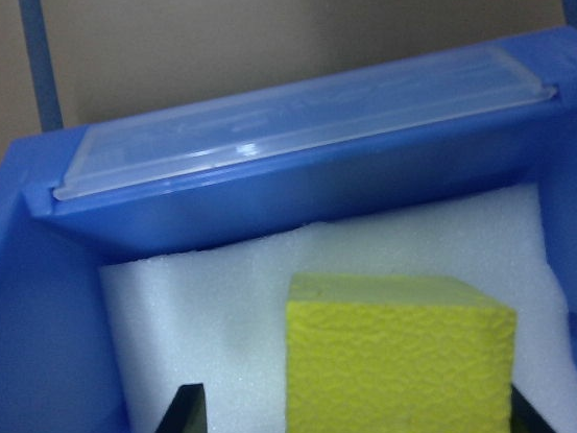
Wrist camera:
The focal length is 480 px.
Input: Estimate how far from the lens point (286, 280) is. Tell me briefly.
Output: Seen from the camera, point (286, 280) lies at a depth of 0.186 m.
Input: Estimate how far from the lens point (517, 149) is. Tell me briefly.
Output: Seen from the camera, point (517, 149) lies at a depth of 0.162 m.
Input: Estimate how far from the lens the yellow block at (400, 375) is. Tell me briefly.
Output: Seen from the camera, the yellow block at (400, 375) lies at a depth of 0.122 m.
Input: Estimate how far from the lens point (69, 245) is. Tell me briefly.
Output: Seen from the camera, point (69, 245) lies at a depth of 0.170 m.
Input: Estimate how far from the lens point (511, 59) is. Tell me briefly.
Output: Seen from the camera, point (511, 59) lies at a depth of 0.159 m.
